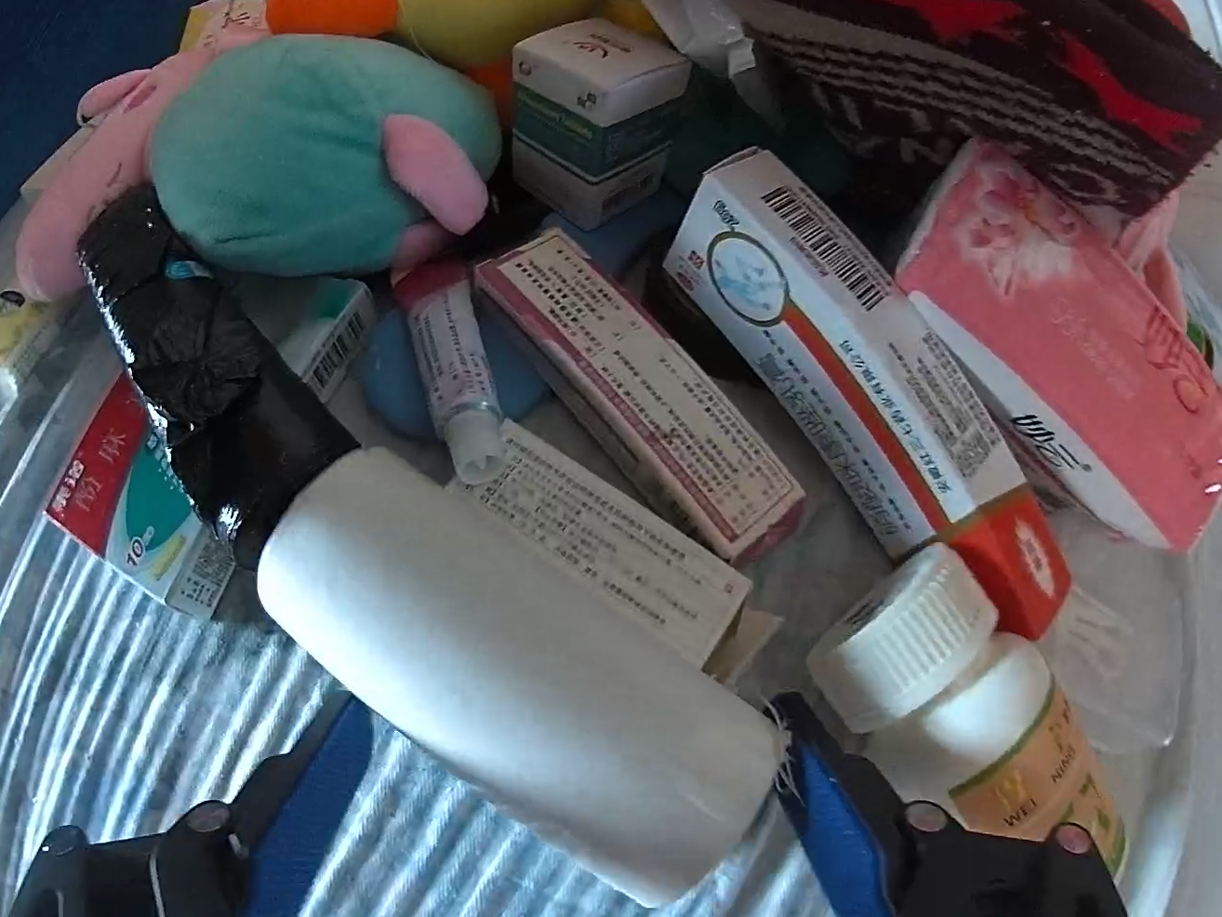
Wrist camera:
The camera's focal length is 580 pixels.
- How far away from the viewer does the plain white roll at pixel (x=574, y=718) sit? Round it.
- The camera is 0.09 meters from the plain white roll at pixel (x=574, y=718).
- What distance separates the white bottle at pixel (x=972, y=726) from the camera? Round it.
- Estimated at 0.09 meters.
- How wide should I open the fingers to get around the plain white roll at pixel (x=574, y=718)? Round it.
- About 0.04 meters across.
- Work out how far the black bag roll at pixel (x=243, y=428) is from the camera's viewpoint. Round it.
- Around 0.10 meters.
